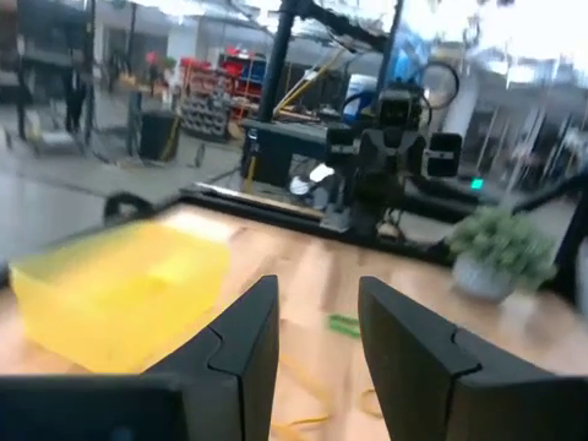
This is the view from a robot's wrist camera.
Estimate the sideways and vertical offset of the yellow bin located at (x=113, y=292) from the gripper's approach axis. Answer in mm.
left by 169 millimetres; down by 128 millimetres
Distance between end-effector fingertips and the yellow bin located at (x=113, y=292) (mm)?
309 millimetres
